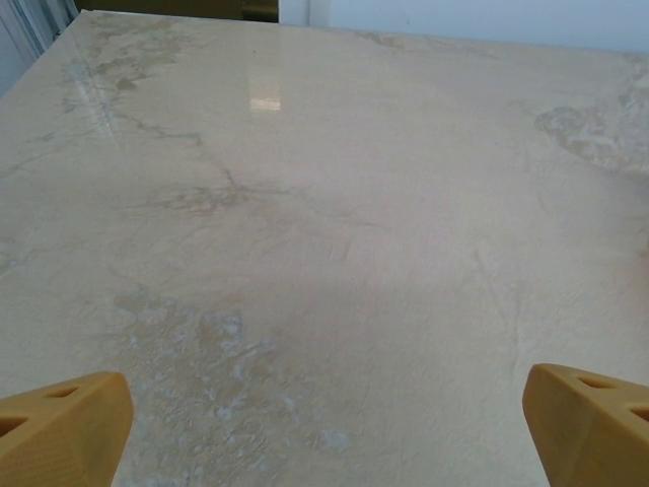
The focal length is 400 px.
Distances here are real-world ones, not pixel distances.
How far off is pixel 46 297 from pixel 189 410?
0.349 ft

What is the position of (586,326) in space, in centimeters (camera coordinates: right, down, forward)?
(15.3, 4.9, 22.4)

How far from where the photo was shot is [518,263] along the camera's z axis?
249 mm

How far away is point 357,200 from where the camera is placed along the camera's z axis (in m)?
0.274

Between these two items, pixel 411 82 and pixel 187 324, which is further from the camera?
pixel 411 82

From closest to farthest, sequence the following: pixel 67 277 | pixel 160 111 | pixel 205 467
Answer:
pixel 205 467 < pixel 67 277 < pixel 160 111

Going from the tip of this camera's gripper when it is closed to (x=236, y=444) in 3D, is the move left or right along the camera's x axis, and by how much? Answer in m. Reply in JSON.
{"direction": "left", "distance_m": 0.039}

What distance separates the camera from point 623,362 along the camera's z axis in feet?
0.696

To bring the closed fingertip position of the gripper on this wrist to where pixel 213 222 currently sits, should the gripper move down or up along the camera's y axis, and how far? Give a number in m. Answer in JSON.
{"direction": "up", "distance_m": 0.046}

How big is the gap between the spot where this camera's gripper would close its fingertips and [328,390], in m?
0.108

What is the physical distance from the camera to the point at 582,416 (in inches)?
2.92

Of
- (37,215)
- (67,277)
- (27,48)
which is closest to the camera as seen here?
(67,277)

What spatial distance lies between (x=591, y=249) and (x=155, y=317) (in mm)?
275

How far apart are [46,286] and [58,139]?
134 millimetres

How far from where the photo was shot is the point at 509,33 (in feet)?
1.606

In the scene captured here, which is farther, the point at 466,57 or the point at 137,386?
the point at 466,57

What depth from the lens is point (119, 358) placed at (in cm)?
19.8

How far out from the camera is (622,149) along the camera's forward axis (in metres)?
0.326

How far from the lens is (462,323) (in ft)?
0.725

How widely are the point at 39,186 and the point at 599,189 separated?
0.404 meters

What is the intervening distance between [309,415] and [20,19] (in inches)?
17.94

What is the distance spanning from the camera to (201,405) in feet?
0.613

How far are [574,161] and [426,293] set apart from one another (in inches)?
7.42

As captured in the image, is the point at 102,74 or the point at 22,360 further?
the point at 102,74

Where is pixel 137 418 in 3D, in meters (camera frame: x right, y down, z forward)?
(-0.085, 0.082, 0.181)

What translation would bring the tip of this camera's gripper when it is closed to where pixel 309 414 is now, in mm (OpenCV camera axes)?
(-6, 48, 94)

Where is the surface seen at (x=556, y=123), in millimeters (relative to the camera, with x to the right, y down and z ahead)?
(207, -103, 344)
